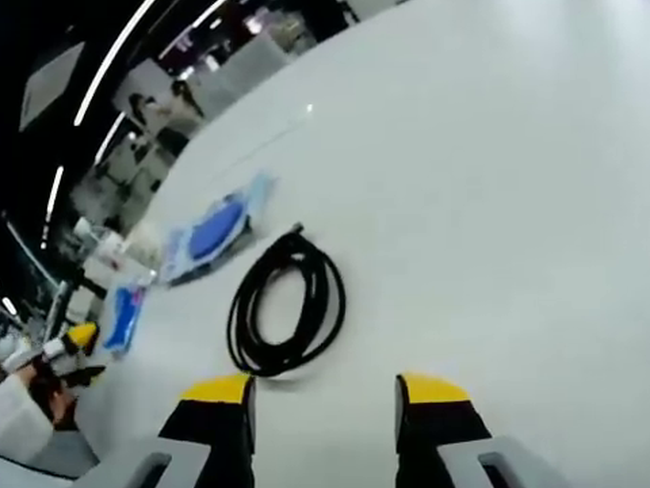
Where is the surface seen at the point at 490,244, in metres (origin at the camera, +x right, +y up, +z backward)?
(0.099, 0.000, -0.151)

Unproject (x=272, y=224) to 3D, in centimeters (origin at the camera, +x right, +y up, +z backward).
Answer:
(-5.5, 2.1, -30.2)

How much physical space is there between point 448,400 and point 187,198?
0.63 metres

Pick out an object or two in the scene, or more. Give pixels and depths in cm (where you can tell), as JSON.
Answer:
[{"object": "coiled black cable", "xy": [286, 304]}, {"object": "blue pack", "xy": [123, 316], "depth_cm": 41.6}, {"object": "flat blue-and-white packet", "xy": [210, 232], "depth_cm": 36.2}]

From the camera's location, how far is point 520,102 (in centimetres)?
18.9

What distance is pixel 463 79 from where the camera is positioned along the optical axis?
254 mm

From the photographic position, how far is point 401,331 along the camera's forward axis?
0.515 ft

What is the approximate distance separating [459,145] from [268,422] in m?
0.26

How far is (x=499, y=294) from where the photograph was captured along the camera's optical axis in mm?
133

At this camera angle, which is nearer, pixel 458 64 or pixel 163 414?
pixel 163 414

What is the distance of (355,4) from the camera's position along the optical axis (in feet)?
6.80

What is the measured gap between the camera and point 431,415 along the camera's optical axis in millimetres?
72

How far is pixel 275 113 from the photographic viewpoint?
54.7 cm

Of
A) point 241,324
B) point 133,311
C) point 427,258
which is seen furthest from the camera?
point 133,311

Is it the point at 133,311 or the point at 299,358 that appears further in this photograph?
the point at 133,311

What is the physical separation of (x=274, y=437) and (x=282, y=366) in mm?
52

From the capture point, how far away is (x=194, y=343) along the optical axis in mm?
270

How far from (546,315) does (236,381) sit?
146mm
